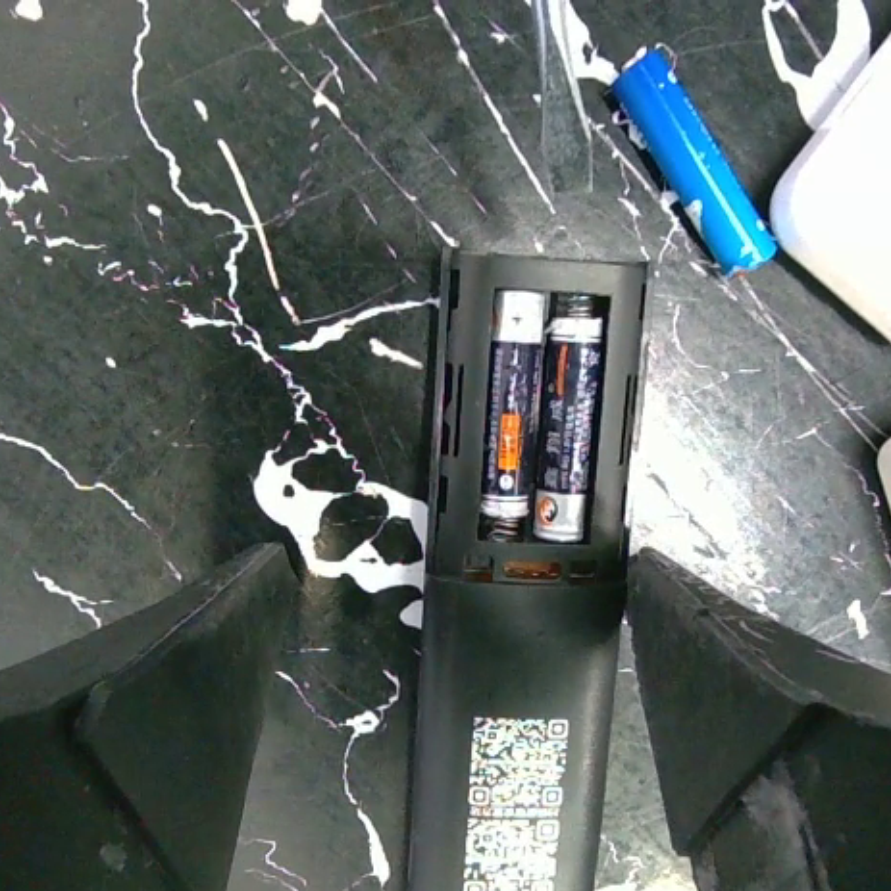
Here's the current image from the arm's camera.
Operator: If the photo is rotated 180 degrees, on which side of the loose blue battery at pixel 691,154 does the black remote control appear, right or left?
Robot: Right
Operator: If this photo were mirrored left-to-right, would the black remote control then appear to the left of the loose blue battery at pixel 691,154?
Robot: No
